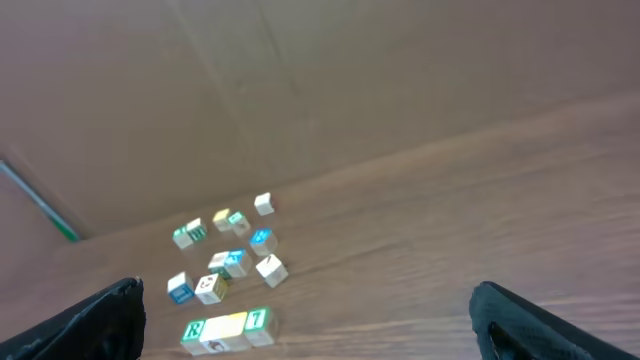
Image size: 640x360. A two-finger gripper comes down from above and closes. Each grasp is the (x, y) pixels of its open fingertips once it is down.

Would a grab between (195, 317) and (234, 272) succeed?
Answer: No

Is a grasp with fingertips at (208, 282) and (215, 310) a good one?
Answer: Yes

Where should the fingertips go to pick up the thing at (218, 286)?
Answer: [[197, 302], [228, 292]]

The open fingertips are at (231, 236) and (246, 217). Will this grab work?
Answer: Yes

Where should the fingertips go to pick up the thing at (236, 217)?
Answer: [[224, 240], [251, 213]]

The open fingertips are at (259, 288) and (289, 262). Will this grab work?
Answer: Yes

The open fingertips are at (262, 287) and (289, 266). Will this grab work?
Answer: Yes

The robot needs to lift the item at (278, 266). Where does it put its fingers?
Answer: [[260, 286], [289, 264]]

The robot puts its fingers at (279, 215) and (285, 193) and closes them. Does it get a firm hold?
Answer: No

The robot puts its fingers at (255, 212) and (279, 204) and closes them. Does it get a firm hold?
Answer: Yes

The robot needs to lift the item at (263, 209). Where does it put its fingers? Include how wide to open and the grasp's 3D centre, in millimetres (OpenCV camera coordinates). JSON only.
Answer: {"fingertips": [[263, 220], [274, 196]], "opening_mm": 75, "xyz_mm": [-94, 58, 640]}

